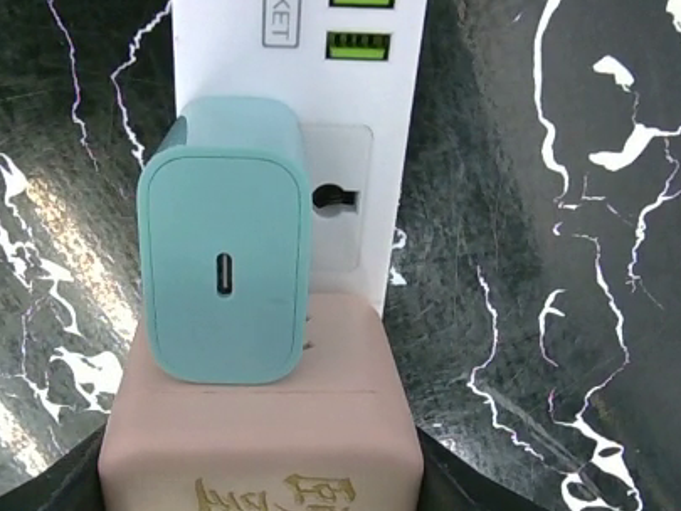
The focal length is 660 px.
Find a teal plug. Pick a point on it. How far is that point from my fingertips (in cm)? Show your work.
Where the fingertips would meet: at (261, 439), depth ≈ 14.9 cm
Teal plug: at (222, 187), depth ≈ 10.2 cm
Forward = object depth - fingertip depth = 10.2 - 14.9 = -4.7 cm
Right of the fingertips ≈ -0.5 cm
Down from the fingertips ≈ -4.5 cm
Straight-line distance = √(forward² + right² + down²) = √((-4.7)² + (-0.5)² + (-4.5)²) = 6.5 cm
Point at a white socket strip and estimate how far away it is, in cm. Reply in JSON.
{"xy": [256, 17], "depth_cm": 12.4}
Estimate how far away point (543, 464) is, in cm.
23.0
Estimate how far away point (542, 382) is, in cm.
21.0
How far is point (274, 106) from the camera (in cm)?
12.8
